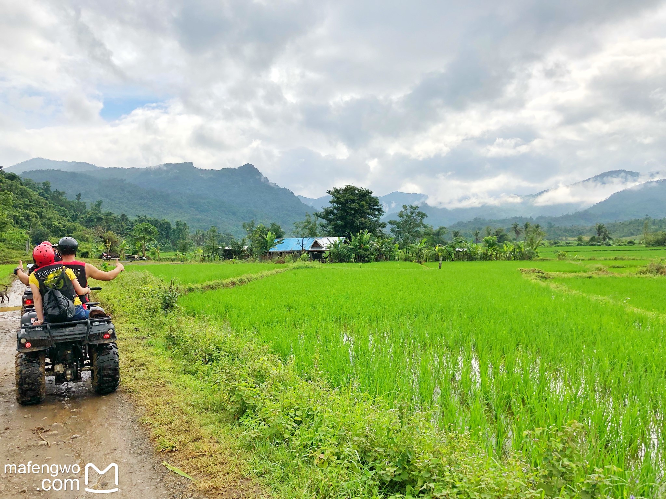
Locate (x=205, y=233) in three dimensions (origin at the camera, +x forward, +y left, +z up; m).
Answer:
(68.38, 25.48, 3.21)

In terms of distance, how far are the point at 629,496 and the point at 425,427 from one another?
41.4 inches

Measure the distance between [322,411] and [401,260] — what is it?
2834 cm

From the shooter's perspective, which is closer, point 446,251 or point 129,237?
point 446,251

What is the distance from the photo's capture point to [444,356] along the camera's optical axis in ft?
13.9

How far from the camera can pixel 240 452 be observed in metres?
2.53

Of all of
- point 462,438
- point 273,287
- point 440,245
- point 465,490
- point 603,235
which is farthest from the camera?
point 603,235

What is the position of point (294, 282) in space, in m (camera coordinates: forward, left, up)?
(11.65, 1.32, -1.12)

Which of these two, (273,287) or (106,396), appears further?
(273,287)

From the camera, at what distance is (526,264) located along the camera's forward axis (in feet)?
72.9

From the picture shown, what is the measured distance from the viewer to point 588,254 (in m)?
30.2

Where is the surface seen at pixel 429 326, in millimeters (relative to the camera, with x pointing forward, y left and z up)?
(5441, -1532, -1227)

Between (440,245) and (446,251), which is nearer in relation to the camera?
(446,251)

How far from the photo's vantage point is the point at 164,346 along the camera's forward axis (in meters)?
5.15

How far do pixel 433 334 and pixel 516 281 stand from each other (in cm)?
814

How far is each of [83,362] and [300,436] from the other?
9.20ft

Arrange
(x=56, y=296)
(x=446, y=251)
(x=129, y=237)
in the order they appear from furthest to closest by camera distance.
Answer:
(x=129, y=237)
(x=446, y=251)
(x=56, y=296)

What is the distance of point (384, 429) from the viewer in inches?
90.0

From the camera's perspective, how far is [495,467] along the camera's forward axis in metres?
2.16

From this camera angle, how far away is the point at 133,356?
4645 millimetres

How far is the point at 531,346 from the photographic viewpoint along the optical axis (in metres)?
4.57

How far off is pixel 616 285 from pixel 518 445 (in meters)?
11.6

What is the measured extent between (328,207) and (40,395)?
36679 millimetres
